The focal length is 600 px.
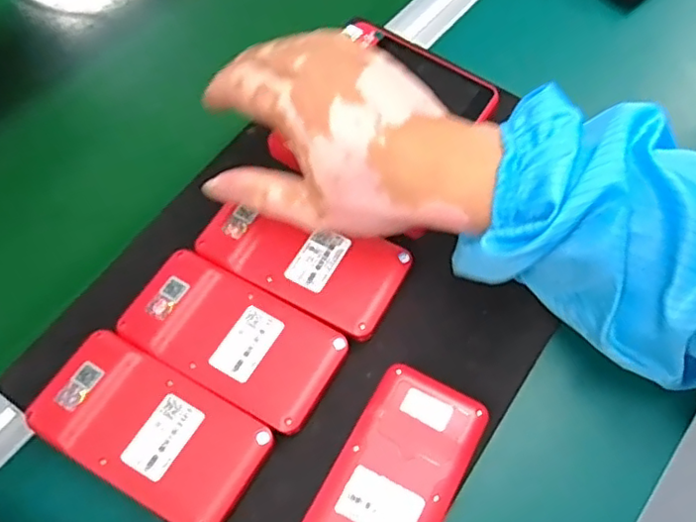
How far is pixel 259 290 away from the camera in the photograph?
358 mm

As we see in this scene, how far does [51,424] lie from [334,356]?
148 millimetres

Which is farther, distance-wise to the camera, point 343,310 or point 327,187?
point 343,310

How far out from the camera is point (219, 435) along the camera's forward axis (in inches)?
12.76

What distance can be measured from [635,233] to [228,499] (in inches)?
9.86

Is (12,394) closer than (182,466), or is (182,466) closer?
(182,466)

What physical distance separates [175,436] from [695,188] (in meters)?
0.293

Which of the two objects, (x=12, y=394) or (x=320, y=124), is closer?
(x=320, y=124)

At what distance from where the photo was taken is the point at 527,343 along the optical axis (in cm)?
34.3

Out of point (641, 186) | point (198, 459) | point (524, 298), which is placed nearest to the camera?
point (641, 186)

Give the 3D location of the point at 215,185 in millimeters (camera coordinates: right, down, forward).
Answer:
(-71, -41, 347)

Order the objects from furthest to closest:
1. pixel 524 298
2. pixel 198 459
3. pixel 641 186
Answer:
pixel 524 298 → pixel 198 459 → pixel 641 186

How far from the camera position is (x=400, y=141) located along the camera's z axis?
303 mm

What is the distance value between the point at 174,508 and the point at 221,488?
2.3 cm

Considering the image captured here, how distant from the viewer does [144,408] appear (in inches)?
13.14

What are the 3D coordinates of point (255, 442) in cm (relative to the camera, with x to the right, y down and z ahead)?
(-4.7, 9.6, 32.0)

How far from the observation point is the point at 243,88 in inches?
12.65

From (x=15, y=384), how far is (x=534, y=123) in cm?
32.2

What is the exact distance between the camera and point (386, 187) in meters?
0.305

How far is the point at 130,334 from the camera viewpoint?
13.86 inches

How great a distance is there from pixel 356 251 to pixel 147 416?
0.146m

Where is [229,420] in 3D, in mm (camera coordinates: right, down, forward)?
(-62, 85, 327)

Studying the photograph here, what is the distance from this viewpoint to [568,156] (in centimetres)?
27.9
